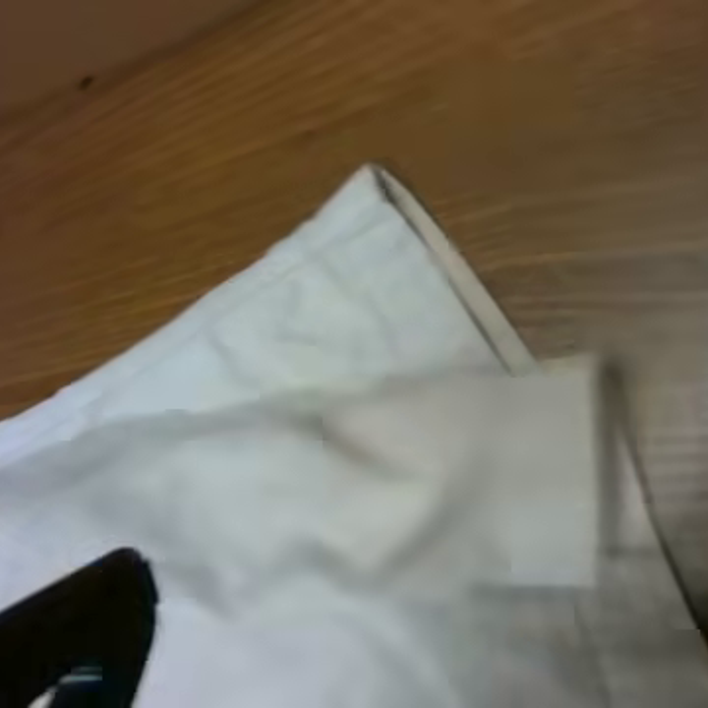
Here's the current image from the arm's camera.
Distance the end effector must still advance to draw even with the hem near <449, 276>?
It's 14.2 cm.
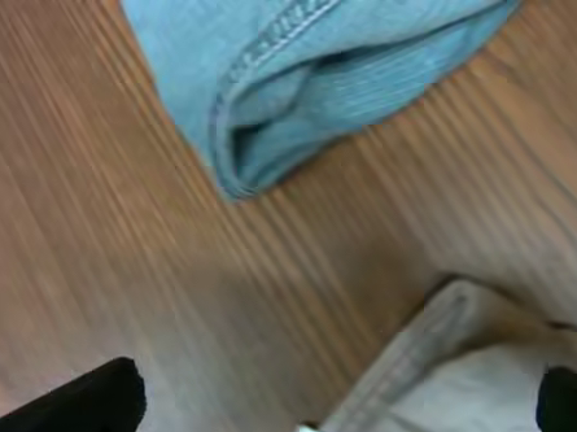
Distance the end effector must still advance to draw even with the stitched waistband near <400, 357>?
It's 7.5 cm.
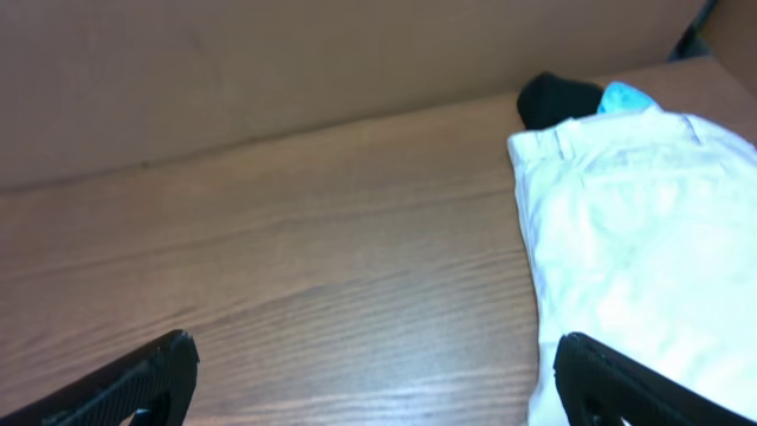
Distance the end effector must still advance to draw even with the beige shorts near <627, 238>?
It's 26.5 cm.
